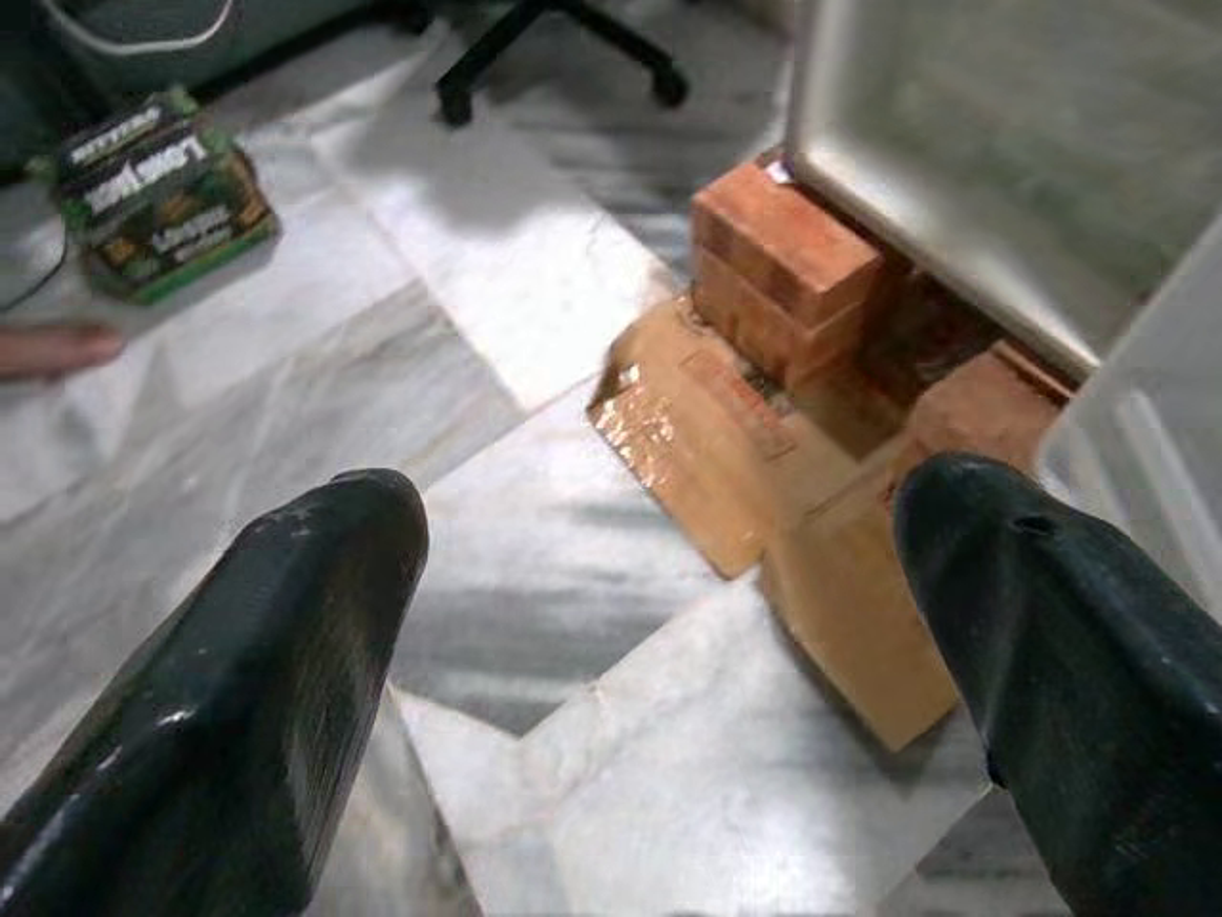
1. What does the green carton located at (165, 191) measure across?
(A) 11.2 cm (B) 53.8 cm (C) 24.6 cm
(C) 24.6 cm
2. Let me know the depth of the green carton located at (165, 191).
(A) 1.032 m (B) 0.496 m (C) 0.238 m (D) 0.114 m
(A) 1.032 m
